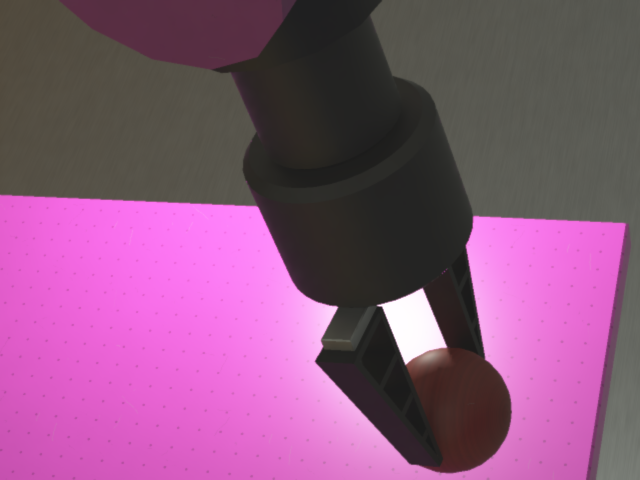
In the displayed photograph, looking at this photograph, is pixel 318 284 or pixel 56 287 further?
pixel 56 287

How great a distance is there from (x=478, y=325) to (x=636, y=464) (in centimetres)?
111.7

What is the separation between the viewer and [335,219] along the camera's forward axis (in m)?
0.58

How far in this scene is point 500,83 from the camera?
2.20 metres

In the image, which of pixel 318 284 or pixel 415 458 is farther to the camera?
pixel 415 458

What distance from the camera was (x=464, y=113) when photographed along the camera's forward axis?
2.18 m

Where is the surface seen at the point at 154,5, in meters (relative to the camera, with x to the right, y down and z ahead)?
(-0.056, -0.079, 0.517)

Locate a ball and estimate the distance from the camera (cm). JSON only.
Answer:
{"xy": [462, 406], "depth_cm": 66.9}

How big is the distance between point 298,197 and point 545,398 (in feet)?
1.69

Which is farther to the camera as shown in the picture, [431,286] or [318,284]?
[431,286]

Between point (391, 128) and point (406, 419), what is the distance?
0.430 ft

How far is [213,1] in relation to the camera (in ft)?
1.65

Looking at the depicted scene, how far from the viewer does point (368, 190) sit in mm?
573

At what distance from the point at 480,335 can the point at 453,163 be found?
0.415 feet

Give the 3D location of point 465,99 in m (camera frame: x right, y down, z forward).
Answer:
(0.207, -0.200, 2.194)

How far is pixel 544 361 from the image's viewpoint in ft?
3.51

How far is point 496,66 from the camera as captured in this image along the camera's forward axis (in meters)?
2.22

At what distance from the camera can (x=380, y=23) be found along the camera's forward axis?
2335mm
